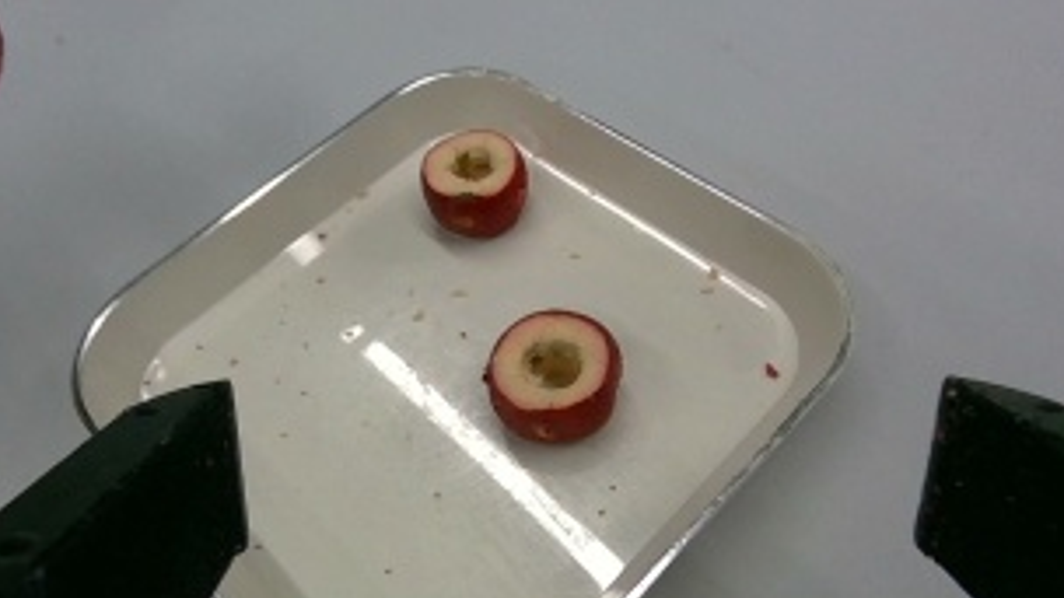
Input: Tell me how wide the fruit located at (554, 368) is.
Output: approximately 2.8 centimetres
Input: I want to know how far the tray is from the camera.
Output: approximately 16.7 centimetres
